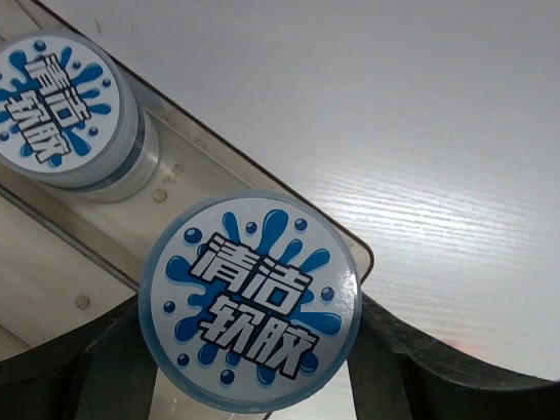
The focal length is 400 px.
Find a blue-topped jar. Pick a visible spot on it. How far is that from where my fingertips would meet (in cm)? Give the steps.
Where the fingertips would meet: at (253, 296), depth ≈ 14.9 cm
Blue-topped jar: at (60, 118), depth ≈ 16.6 cm
Ahead = object depth − fingertip depth = 16.6 − 14.9 = 1.7 cm
Right of the fingertips ≈ -8.2 cm
Down from the fingertips ≈ -7.2 cm
Total distance = √(ahead² + right² + down²) = √(1.7² + (-8.2)² + (-7.2)²) = 11.0 cm
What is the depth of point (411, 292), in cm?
24.8
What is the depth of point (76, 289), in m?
0.236
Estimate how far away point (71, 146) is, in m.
0.167
